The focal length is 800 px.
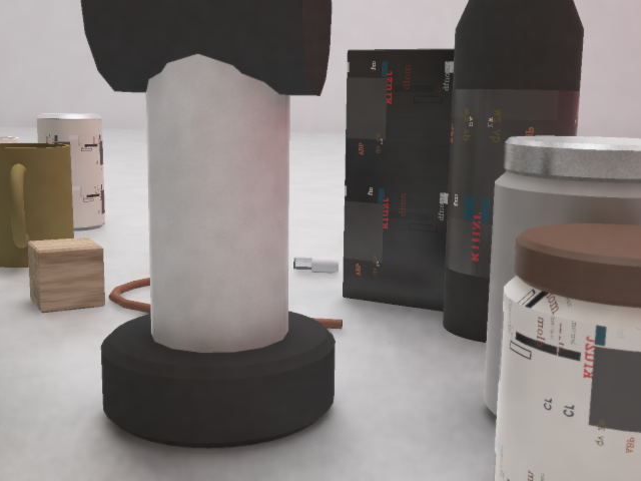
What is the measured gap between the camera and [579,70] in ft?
1.530

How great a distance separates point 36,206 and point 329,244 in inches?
11.00

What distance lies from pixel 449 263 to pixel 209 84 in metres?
0.227

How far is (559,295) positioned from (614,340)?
2.3cm

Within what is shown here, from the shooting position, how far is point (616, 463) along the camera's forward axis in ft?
0.793

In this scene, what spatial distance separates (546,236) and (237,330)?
0.458 feet

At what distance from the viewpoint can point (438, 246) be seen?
544mm

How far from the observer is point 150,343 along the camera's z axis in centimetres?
35.6

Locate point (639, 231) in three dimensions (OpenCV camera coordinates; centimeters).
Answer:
(11.5, -0.3, 28.5)

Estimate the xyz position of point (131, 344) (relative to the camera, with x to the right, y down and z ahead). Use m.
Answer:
(-0.083, 0.046, 0.355)

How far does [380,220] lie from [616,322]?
0.332 meters

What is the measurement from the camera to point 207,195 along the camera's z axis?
33.3 centimetres

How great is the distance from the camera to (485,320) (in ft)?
1.569

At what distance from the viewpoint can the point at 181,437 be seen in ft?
1.075

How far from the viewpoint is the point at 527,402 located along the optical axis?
0.852 ft

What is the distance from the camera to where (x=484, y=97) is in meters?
0.460

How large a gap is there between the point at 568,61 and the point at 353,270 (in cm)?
21.1

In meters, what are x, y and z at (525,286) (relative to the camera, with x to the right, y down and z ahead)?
(0.069, 0.015, 0.267)
